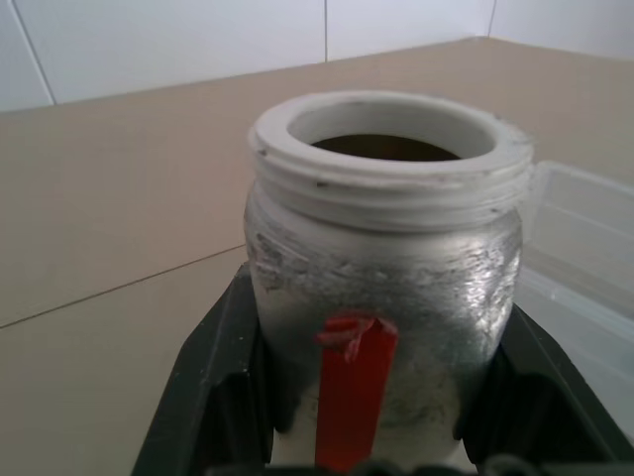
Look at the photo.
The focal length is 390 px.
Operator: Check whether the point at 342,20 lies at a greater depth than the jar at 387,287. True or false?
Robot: True.
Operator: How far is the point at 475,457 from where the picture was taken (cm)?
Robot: Approximately 6.8 centimetres.
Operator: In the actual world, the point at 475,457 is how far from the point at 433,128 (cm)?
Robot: Approximately 5.8 centimetres.
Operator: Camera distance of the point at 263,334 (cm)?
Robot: Approximately 6.6 centimetres.
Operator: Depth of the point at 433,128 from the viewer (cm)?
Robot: Approximately 6.7 centimetres.
